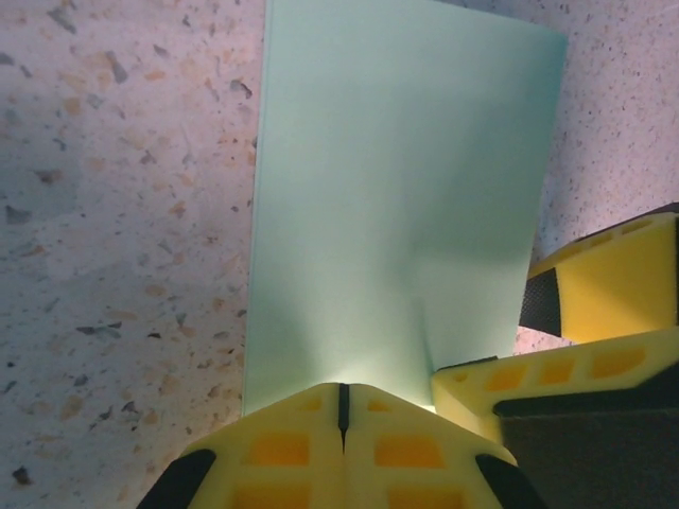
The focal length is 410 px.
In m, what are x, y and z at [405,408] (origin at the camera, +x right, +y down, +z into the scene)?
(0.012, 0.029, 0.076)

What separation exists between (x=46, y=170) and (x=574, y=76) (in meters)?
0.184

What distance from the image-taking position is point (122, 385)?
7.5 centimetres

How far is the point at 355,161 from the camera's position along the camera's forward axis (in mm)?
99

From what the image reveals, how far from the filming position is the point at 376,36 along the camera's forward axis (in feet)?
0.318

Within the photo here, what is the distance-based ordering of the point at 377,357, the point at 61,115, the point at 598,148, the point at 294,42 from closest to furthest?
the point at 61,115 < the point at 294,42 < the point at 377,357 < the point at 598,148

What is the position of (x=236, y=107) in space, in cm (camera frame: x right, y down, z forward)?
(-2.0, -2.8, 8.0)

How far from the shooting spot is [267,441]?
6.8cm

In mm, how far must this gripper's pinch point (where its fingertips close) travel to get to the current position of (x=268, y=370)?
19

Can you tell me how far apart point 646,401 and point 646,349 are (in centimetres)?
1.6

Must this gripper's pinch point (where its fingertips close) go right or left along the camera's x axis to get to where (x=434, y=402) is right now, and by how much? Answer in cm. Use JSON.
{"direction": "right", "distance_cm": 2.7}

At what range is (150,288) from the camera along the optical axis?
7.5cm

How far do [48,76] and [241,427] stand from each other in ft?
0.203

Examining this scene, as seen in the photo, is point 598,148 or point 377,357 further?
point 598,148

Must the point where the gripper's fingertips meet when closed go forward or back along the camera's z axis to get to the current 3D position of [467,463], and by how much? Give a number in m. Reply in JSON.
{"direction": "back", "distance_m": 0.035}

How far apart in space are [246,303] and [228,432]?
2.8cm

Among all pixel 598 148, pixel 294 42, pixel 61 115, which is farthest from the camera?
pixel 598 148

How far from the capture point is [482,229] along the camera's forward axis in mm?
119

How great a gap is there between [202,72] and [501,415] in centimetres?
8.6

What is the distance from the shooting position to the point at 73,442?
72 millimetres

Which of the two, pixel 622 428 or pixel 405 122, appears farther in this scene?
pixel 405 122

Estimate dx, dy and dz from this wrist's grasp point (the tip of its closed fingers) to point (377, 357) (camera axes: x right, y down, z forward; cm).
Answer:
(0.9, -0.6, 2.0)

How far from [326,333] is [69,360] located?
0.055 meters

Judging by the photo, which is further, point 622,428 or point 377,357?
point 377,357

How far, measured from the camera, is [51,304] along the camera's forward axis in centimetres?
6.6

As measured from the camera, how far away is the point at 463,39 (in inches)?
4.30

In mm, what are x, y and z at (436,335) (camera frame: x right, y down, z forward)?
(29, 24, 122)
